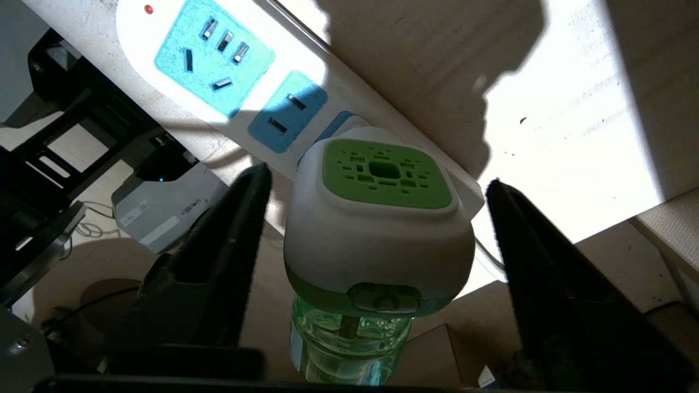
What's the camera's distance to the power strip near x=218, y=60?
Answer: Approx. 14 cm
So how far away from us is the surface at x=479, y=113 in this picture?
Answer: Approx. 18 cm
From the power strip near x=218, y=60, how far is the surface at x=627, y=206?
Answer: Approx. 23 cm
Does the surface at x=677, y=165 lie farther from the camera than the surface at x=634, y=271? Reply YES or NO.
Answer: NO
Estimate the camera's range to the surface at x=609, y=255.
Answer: Approx. 128 cm
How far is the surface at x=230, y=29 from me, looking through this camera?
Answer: Approx. 13 cm
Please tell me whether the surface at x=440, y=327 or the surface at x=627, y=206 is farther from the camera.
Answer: The surface at x=440, y=327
